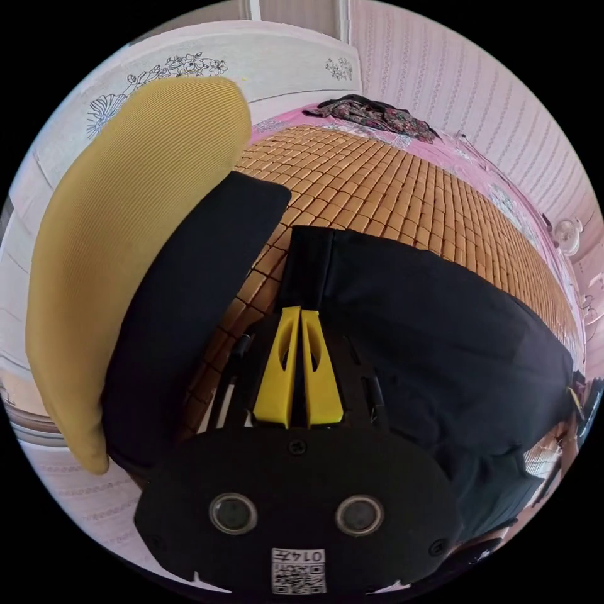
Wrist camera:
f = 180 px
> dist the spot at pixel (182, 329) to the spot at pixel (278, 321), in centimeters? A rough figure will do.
5 centimeters
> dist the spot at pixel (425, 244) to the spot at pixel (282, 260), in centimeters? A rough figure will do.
18 centimeters
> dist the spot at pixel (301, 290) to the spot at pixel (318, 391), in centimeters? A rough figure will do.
11 centimeters
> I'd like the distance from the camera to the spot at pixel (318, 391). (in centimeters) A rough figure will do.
7 centimeters
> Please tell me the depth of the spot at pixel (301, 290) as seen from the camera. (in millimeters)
170 millimeters
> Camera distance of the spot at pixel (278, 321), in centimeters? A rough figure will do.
11 centimeters
